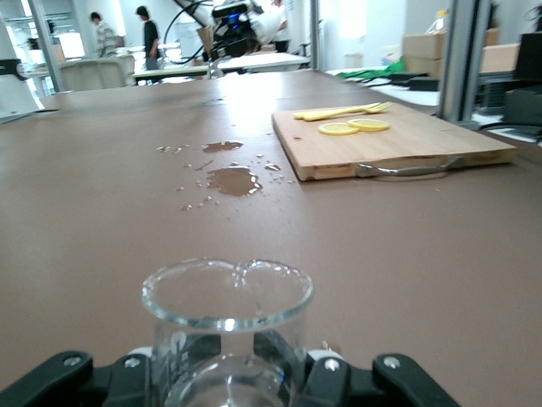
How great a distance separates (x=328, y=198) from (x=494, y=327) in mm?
183

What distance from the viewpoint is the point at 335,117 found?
1.940 ft

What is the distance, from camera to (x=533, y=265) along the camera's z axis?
230 mm

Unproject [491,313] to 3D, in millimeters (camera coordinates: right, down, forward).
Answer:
(118, 59, 194)

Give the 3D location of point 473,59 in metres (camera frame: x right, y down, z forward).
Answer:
(0.292, -0.208, 0.518)

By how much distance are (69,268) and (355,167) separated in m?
0.282

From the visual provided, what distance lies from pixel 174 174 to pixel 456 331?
353 mm

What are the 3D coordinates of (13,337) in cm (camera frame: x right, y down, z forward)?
(-14.6, 7.6, 19.9)

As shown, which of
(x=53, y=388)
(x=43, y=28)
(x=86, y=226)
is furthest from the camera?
(x=43, y=28)

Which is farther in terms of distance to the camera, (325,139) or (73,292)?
(325,139)

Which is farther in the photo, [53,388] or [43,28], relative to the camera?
[43,28]

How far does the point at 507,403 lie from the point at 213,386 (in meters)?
0.125

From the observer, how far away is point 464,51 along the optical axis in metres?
0.513

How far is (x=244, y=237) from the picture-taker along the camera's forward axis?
0.287 meters

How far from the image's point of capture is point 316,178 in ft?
1.266

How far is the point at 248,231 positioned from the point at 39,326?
0.154 metres

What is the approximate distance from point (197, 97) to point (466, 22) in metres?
0.782

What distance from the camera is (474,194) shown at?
33.1cm

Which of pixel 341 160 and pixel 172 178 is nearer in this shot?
pixel 341 160

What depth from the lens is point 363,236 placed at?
0.905 feet

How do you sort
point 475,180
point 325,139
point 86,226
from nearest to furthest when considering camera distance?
point 86,226
point 475,180
point 325,139

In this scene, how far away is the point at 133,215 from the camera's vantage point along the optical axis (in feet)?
1.119

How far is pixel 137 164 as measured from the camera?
48.9cm
